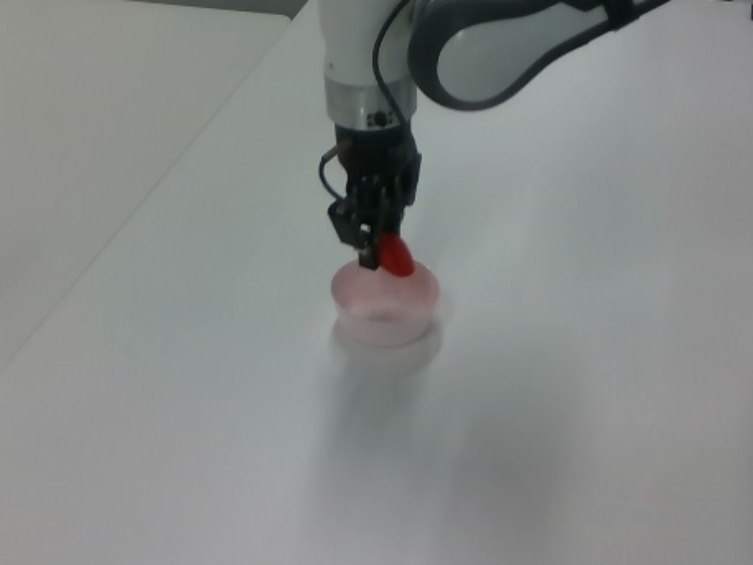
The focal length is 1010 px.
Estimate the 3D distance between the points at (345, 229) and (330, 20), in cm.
21.4
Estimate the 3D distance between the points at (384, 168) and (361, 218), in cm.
7.4
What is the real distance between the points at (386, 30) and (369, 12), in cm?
2.3
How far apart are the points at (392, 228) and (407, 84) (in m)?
0.195
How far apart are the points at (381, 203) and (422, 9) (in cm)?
22.9
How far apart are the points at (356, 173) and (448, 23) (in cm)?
22.0
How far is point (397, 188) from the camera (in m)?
1.012
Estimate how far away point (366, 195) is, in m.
0.981
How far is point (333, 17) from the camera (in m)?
0.869
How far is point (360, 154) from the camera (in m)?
0.950
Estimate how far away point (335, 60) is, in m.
0.901
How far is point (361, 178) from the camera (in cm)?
96.6
